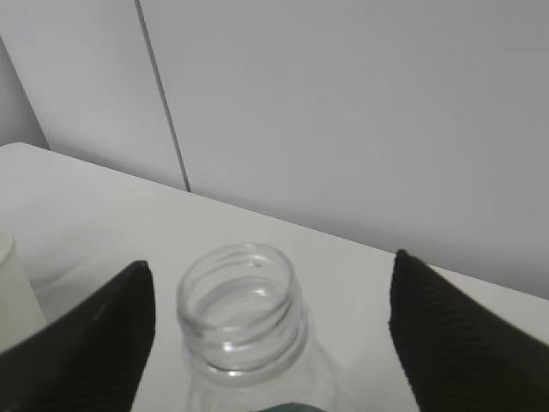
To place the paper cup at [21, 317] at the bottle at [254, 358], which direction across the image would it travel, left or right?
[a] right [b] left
a
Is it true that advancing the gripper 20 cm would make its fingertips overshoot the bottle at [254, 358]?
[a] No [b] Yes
b
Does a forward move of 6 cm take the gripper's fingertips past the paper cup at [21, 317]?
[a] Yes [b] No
b
